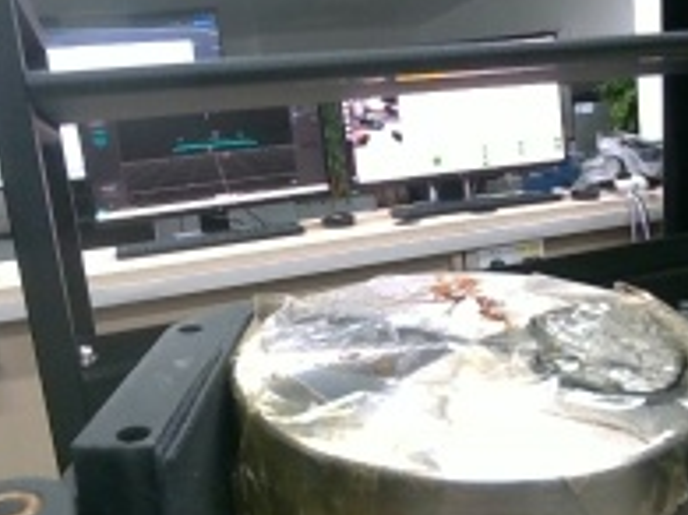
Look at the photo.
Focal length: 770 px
Of the two, the surface at [329, 234] and the surface at [142, 178], the farther is the surface at [142, 178].
From the lens, the surface at [661, 283] is about 1.1 feet away.
The surface at [121, 319] lies at roughly 4.5 feet from the camera.
Looking at the surface at [178, 195] and the surface at [379, 463], the one further back is the surface at [178, 195].
The surface at [640, 195] lies at roughly 5.5 feet from the camera.
